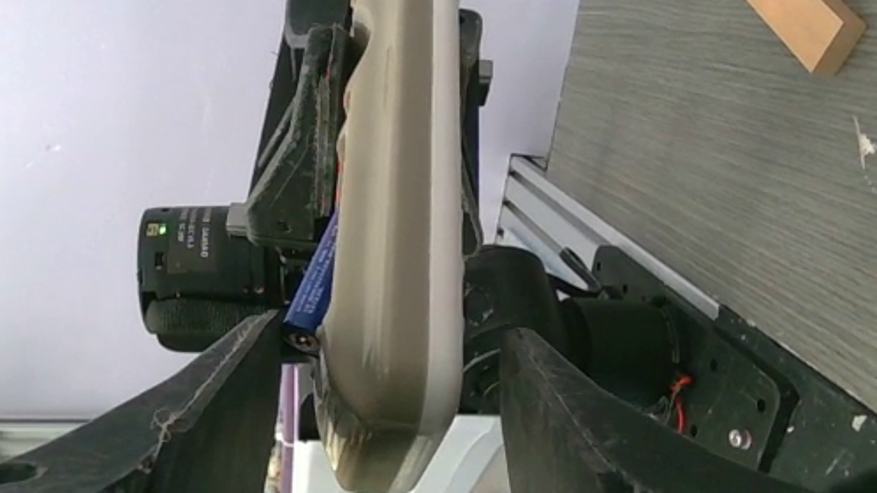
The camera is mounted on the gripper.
Exercise: find the lateral displacement from the fingertips to the orange block at <807, 14>.
(A) left 18.2 cm
(B) right 18.2 cm
Answer: (B) right 18.2 cm
Distance the end effector must still advance to draw level with the orange block at <807, 14>?
(A) 6.6 cm
(B) 12.0 cm
(C) 21.6 cm
Answer: (C) 21.6 cm
